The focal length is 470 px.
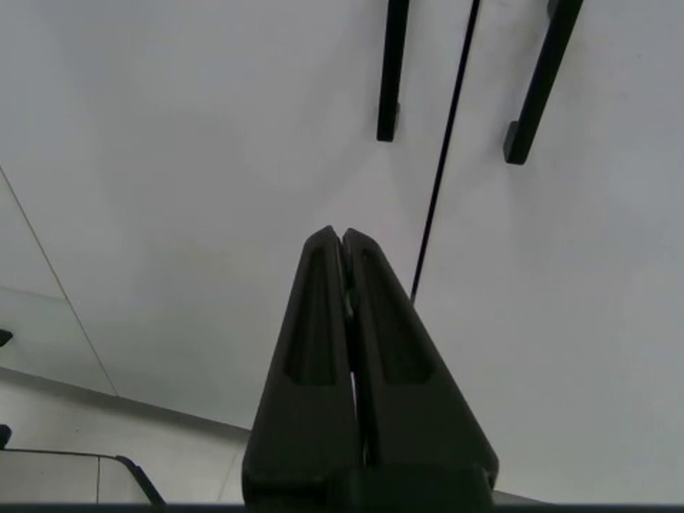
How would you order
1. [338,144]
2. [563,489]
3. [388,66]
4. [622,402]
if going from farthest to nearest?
[563,489] → [622,402] → [338,144] → [388,66]

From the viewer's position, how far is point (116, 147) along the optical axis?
1.200 feet

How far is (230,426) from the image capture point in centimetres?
75.8

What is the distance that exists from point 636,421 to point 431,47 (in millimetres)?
390

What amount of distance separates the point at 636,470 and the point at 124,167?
587mm

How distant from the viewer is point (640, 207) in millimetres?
305

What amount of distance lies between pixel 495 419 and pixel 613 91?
0.344 meters

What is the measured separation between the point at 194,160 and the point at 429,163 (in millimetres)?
183

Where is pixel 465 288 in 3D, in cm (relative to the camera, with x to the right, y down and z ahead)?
(9.8, 2.6, 37.9)

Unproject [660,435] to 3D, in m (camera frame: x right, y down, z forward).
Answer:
(0.298, 0.168, 0.452)

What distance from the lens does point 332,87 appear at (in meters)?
0.306

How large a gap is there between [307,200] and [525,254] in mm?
168

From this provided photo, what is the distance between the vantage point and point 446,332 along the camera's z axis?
0.418 meters

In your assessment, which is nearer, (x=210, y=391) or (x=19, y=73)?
(x=19, y=73)

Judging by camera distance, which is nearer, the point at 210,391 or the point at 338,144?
the point at 338,144

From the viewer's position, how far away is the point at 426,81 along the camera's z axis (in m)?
0.279

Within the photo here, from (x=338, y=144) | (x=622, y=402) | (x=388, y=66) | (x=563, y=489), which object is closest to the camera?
(x=388, y=66)

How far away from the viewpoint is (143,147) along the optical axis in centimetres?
36.1

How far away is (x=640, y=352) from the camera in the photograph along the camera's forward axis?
386 mm

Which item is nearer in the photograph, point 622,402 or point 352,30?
point 352,30

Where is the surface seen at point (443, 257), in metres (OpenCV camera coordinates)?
(0.078, 0.001, 0.363)

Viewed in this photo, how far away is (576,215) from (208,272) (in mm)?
321

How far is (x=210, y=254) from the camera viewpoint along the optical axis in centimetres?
43.4
